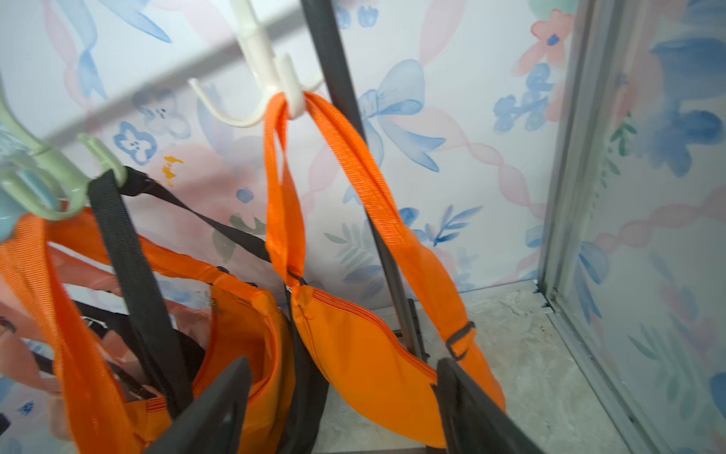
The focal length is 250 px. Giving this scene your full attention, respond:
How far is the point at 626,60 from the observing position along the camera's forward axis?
0.26 m

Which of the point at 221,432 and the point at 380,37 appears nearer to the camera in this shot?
the point at 221,432

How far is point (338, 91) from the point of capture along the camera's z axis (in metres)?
0.15

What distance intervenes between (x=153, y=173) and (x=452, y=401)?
1.631 ft

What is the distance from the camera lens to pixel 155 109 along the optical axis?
35.4cm

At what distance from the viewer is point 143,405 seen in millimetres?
287

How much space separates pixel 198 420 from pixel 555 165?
0.48 m

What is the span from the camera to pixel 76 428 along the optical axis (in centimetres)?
20.6

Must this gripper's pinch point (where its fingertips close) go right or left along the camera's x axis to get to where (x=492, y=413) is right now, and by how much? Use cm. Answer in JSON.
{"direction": "right", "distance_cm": 3.6}

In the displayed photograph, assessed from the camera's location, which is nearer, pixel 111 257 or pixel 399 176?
pixel 111 257

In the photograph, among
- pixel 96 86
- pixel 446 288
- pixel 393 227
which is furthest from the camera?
pixel 96 86

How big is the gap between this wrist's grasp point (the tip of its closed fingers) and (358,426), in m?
0.43

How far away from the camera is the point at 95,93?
1.127 feet

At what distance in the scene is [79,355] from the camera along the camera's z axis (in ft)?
0.70

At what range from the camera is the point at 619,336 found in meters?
0.36

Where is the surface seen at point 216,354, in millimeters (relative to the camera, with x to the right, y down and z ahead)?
(-242, 220, 472)

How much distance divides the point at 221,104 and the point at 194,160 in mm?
101

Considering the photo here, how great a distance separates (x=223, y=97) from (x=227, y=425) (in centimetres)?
36.5

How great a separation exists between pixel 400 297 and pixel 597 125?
0.31m

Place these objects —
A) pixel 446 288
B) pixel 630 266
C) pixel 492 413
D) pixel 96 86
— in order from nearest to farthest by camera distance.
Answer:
pixel 492 413
pixel 446 288
pixel 630 266
pixel 96 86

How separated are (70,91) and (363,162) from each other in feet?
1.48

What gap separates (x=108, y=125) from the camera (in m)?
0.37

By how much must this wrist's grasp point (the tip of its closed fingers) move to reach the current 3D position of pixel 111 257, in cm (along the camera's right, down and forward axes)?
(-16.8, -3.1, 8.5)

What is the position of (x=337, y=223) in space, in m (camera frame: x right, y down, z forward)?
(-0.017, -0.007, 0.452)

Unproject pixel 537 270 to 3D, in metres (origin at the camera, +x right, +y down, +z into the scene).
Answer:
(0.373, 0.078, 0.495)

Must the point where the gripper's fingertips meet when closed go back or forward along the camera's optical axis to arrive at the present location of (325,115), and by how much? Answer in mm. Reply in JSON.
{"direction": "forward", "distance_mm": 49}

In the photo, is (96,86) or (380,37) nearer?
(380,37)
